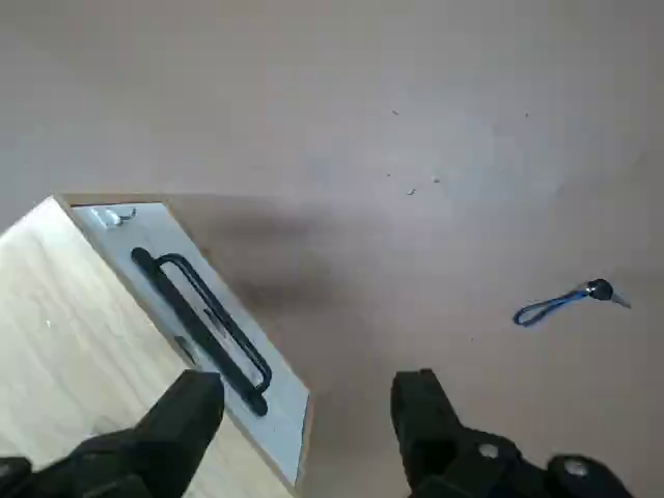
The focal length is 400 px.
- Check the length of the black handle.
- The estimated length of the black handle is 168 millimetres.
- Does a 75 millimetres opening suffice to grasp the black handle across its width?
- Yes.
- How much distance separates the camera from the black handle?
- From the viewpoint of this photo, the black handle is 398 millimetres away.
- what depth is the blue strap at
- From the viewpoint of this photo, the blue strap is 545 millimetres away.
